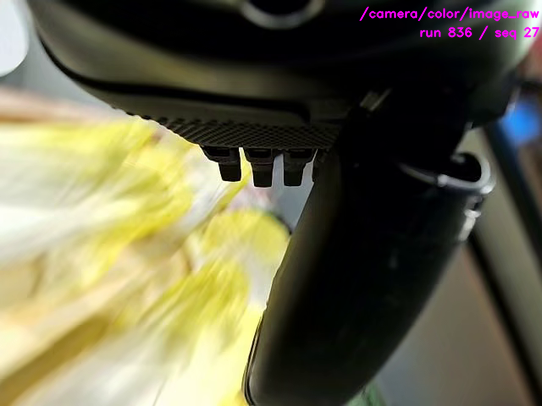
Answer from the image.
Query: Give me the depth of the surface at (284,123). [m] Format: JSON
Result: {"estimate_m": 0.068}
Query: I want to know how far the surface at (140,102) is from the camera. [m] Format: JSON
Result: {"estimate_m": 0.062}
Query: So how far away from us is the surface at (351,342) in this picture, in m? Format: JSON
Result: {"estimate_m": 0.061}
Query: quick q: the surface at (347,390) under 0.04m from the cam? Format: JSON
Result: {"estimate": false}
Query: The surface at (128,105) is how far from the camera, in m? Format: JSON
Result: {"estimate_m": 0.063}
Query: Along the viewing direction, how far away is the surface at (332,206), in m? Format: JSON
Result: {"estimate_m": 0.054}
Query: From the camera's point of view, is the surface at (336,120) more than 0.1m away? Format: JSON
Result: {"estimate": false}
